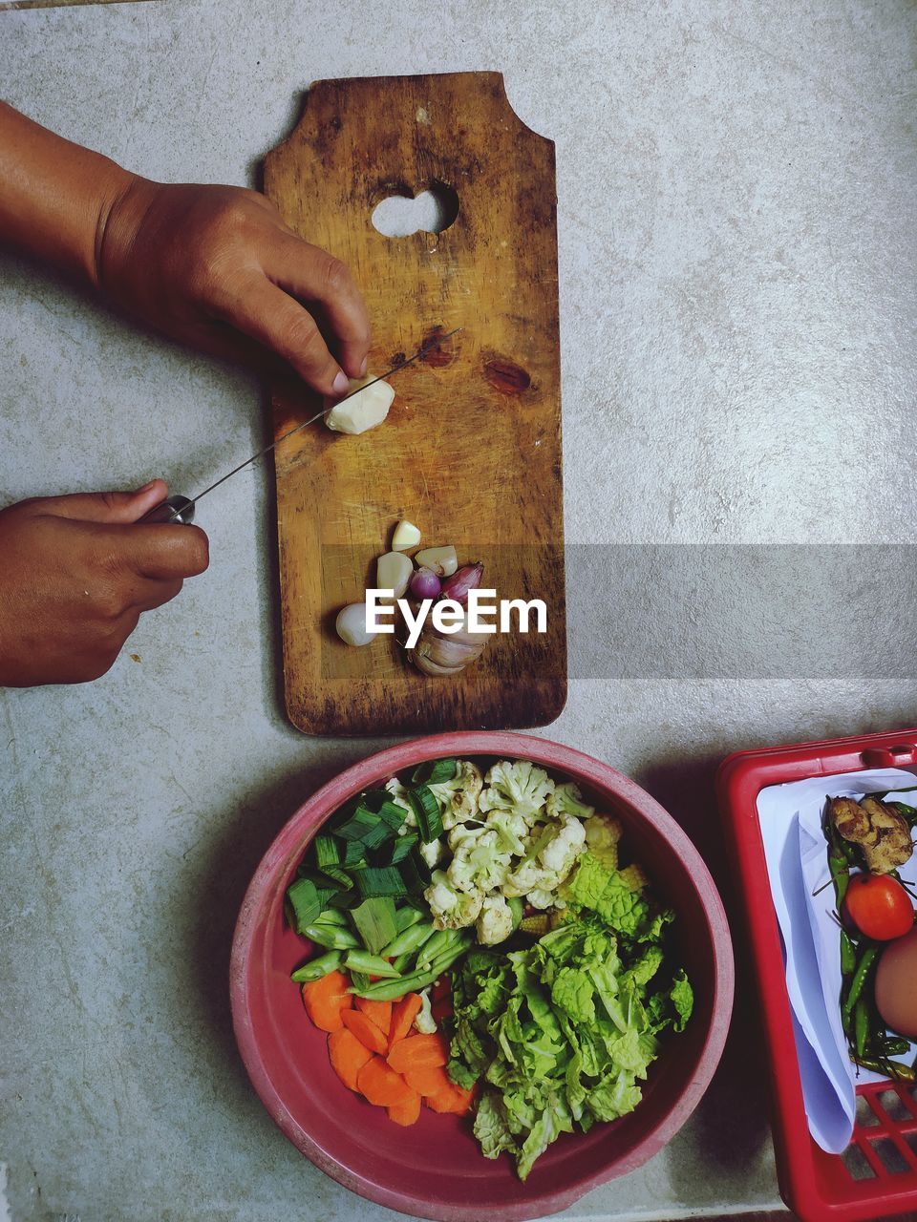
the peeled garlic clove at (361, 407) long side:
1.5 inches
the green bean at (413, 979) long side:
2.2 inches
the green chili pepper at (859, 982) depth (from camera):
20.6 inches
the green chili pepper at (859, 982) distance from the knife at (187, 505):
16.3 inches
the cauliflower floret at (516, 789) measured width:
1.0 inches
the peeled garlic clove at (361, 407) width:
1.0 inches
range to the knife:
21.4 inches
